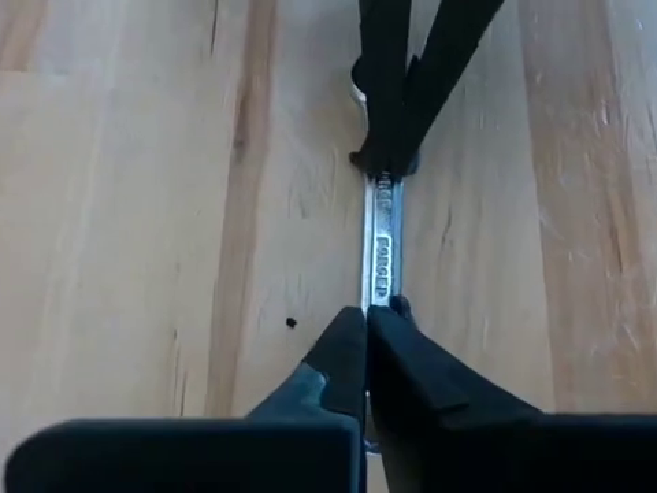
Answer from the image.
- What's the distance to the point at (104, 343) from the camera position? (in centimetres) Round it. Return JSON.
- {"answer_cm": 10}
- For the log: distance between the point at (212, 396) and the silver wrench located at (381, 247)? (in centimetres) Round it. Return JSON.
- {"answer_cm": 5}
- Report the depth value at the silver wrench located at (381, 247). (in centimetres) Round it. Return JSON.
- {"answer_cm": 11}
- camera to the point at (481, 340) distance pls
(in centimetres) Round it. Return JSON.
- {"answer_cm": 10}
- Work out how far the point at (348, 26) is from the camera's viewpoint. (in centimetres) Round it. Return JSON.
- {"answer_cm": 12}
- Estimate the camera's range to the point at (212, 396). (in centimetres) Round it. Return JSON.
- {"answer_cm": 10}
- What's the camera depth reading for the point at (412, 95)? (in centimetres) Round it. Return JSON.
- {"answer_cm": 10}
